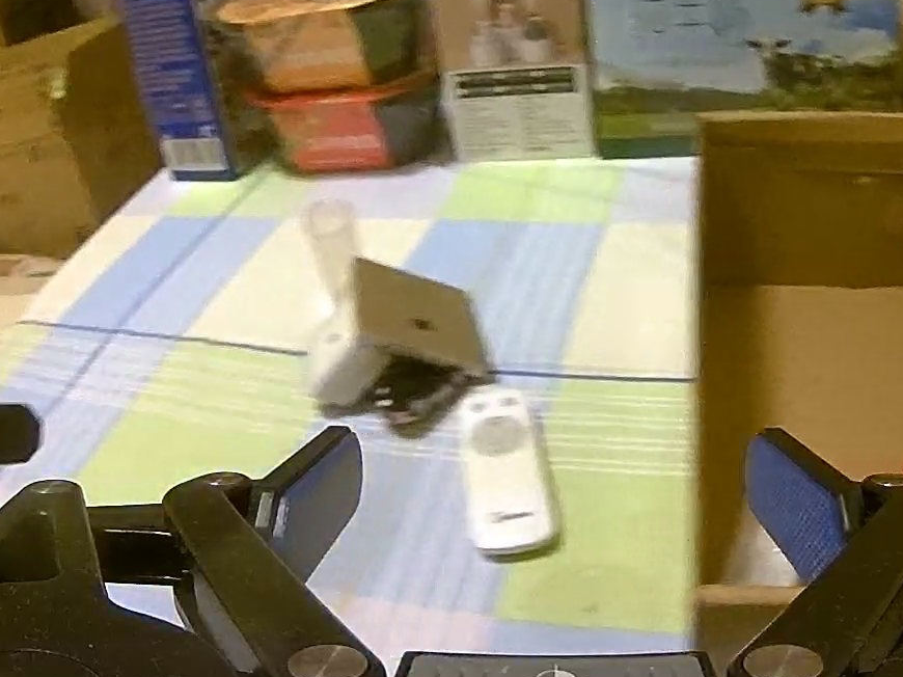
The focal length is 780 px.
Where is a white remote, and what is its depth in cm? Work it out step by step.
Location: (507, 485)
Edge pixels: (464, 474), (545, 465)
Size in the image = sqrt((545 - 464)^2 + (474 - 465)^2) = 81 px
Real size: about 4.3 cm
Distance = focal length * real size / size in the image = 780 * 4.3 / 81 = 41.4 cm
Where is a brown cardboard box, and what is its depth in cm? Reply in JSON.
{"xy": [46, 142], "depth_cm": 115.4}
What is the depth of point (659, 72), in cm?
65.9
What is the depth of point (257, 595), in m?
0.07
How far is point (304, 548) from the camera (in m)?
0.10
